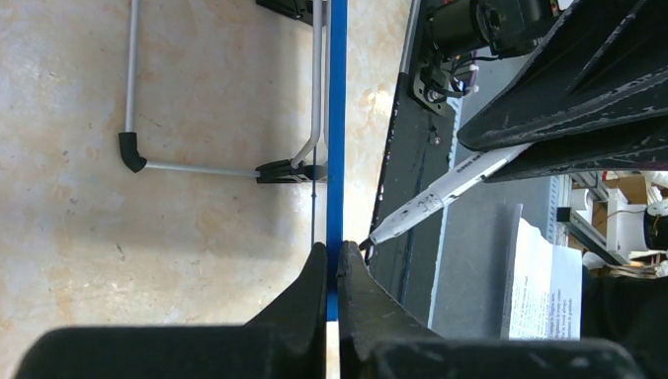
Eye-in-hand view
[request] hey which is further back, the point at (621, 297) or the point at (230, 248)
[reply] the point at (621, 297)
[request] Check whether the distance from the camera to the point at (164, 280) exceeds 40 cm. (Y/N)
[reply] N
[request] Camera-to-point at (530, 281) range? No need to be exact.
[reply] about 67 cm
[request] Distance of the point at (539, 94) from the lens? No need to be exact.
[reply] about 15 cm
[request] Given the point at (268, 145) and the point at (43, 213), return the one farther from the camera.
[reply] the point at (268, 145)
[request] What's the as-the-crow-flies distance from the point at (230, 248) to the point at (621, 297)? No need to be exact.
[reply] about 97 cm
